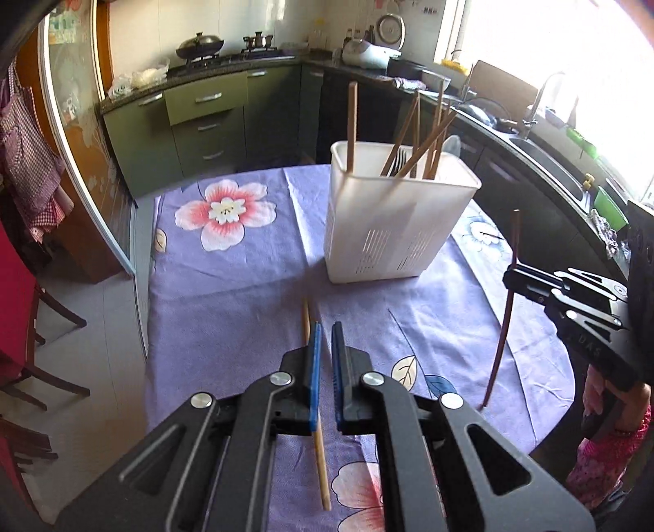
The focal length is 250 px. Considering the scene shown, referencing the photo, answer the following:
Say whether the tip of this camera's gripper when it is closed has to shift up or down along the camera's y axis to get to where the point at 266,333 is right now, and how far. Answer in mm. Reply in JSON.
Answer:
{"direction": "down", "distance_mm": 35}

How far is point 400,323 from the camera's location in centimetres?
28.2

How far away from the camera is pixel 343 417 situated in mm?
65

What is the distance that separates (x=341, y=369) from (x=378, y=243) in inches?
7.27

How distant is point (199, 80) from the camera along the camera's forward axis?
3.188 ft

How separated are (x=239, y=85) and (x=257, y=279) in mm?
1361

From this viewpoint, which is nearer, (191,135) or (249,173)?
(249,173)

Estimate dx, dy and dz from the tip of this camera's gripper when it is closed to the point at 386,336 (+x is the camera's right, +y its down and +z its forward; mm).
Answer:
(70, 41, 141)

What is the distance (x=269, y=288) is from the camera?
0.296 m

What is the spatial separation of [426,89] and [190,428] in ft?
4.264

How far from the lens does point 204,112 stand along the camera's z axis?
1091mm

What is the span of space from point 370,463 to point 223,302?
0.783 ft

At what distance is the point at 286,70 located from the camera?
1201 mm

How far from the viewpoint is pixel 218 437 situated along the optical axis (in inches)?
2.27

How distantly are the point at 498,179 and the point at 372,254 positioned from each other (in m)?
0.668

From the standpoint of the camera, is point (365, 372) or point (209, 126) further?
point (209, 126)

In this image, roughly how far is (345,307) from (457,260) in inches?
7.88

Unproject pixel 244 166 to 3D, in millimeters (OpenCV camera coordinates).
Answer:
(-576, -732, 1640)

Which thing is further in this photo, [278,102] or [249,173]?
[278,102]

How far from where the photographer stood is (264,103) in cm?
132.5

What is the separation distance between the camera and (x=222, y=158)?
1.499 meters

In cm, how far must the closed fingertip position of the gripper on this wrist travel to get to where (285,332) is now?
14.5

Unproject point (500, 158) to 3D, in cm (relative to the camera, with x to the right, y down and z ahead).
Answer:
(54.1, -33.8, 58.3)

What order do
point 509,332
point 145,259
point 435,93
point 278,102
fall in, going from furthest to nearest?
point 278,102
point 145,259
point 435,93
point 509,332

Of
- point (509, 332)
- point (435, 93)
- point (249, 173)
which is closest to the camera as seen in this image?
point (509, 332)

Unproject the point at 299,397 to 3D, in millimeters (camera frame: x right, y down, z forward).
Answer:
(-8, 41, 73)

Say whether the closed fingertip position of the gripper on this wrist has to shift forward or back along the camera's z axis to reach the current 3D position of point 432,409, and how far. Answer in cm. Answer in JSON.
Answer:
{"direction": "back", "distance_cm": 6.4}
